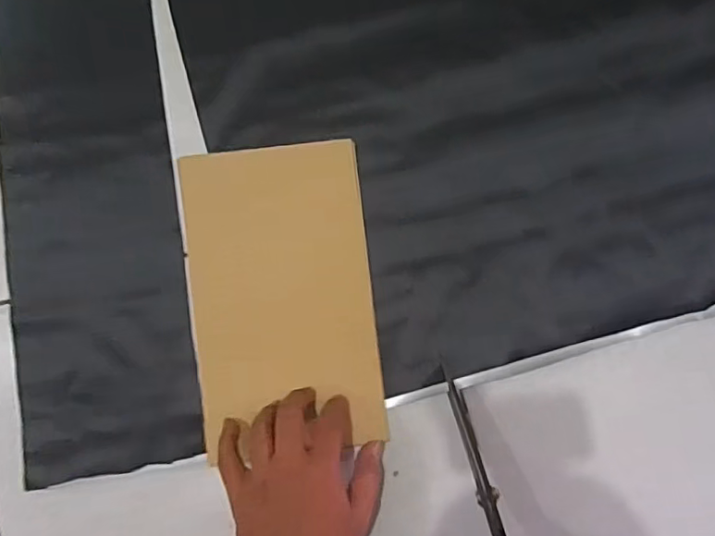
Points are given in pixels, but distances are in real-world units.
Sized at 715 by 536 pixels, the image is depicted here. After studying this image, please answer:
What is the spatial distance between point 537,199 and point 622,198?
76mm

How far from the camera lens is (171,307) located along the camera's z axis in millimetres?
499

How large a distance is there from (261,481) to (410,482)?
0.446ft

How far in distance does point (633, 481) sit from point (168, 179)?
0.48 metres

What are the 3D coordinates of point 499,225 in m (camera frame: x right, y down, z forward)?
(0.130, -0.039, 0.500)

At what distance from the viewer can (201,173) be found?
497 mm

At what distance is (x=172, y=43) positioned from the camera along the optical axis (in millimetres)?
502

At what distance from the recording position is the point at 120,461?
477 mm

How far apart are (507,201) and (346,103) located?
0.17m

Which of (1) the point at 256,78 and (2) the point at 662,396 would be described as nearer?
(2) the point at 662,396

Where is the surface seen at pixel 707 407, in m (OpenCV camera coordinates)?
(0.303, 0.121, 0.461)

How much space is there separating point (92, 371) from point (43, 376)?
0.04m

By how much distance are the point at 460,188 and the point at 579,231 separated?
0.11 meters

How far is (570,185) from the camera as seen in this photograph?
48.6 centimetres

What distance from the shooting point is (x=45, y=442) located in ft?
1.56

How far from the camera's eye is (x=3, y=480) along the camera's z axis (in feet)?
1.58

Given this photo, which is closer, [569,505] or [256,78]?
[569,505]

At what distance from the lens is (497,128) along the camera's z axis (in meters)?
0.50

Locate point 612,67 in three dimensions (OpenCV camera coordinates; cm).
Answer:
(23.7, -18.7, 49.9)

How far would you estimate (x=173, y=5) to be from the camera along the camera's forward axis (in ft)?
1.62
